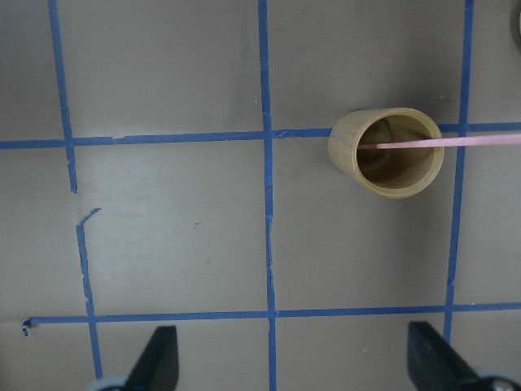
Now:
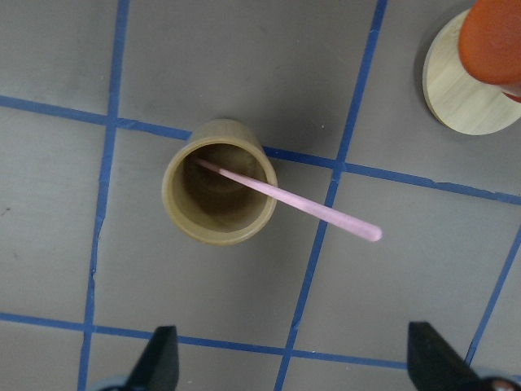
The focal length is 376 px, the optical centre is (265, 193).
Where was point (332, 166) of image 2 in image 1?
[456, 129]
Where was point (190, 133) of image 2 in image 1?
[330, 129]
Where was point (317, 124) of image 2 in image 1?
[435, 96]
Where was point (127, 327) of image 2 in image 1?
[303, 308]
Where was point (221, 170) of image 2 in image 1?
[378, 145]
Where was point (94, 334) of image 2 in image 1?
[277, 319]
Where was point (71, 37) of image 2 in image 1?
[229, 76]
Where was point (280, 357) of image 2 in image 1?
[442, 314]
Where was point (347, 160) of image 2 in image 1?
[468, 122]
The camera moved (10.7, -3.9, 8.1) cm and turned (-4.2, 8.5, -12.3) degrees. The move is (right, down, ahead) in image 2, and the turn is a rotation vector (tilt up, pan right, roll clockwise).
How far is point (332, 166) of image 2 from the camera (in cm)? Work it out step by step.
In image 1: (456, 129)
Lens distortion: small
With the camera's turn undone = (456, 129) rotated by (4.2, -8.5, 12.3) degrees = (404, 140)
Shift in x = 404 - 332 = 72 px
Pixels from centre = 404 - 265 = 139 px
Depth = (focal length * move right - pixels from centre * move ahead) / shift = (376 * 10.7 - 139 * 8.1) / 72 = (4023.2 - 1125.9) / 72 = 2897.3 / 72 = 40.2 cm
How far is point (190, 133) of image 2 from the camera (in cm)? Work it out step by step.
In image 1: (330, 129)
Lens distortion: small
With the camera's turn undone = (330, 129) rotated by (4.2, -8.5, 12.3) degrees = (289, 111)
Shift in x = 289 - 190 = 99 px
Pixels from centre = 289 - 265 = 24 px
Depth = (focal length * move right - pixels from centre * move ahead) / shift = (376 * 10.7 - 24 * 8.1) / 99 = (4023.2 - 194.4) / 99 = 3828.8 / 99 = 38.7 cm
